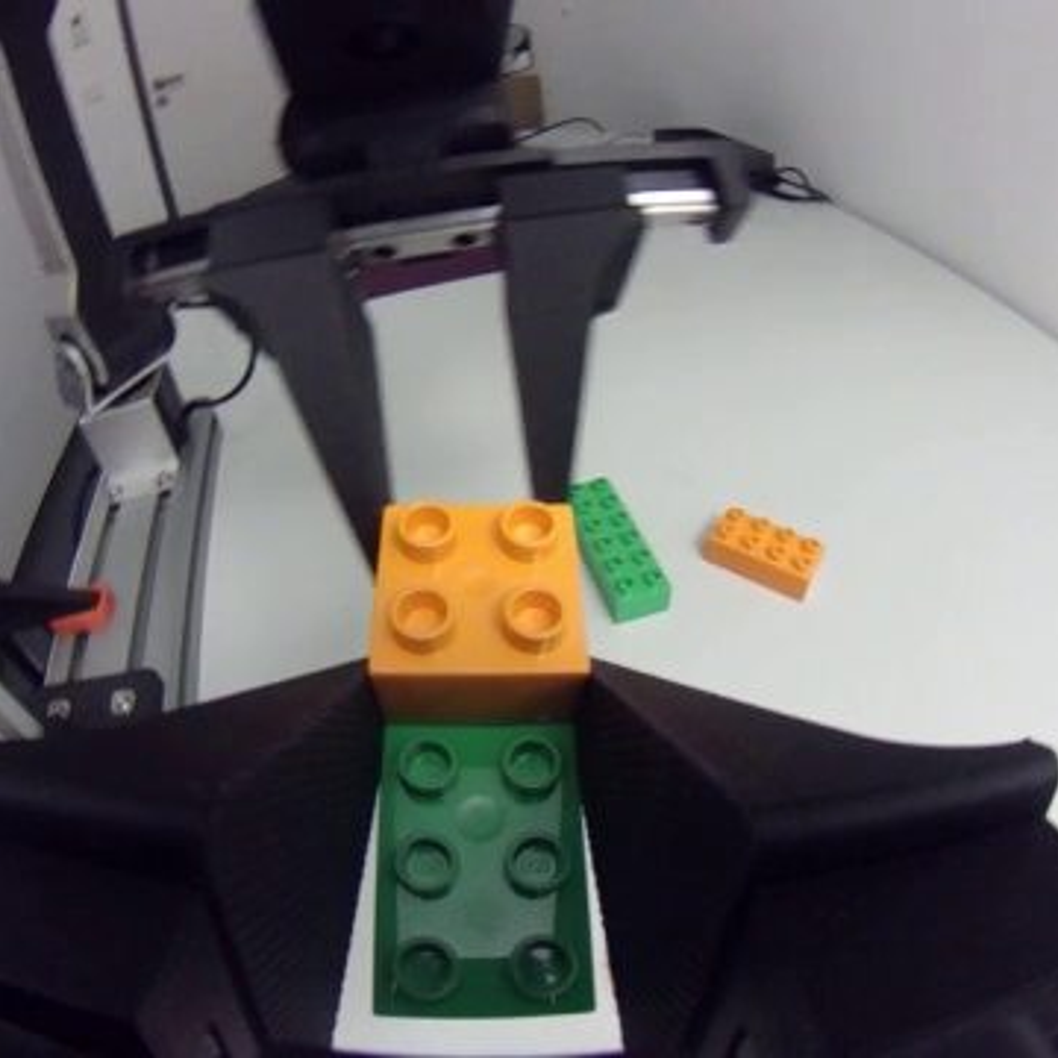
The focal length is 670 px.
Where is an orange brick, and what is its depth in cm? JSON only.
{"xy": [477, 621], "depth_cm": 9.8}
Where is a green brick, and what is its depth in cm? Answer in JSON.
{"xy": [486, 921], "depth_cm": 8.4}
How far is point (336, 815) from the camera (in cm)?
7.9
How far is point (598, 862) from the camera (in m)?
0.083
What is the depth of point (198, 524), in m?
0.408
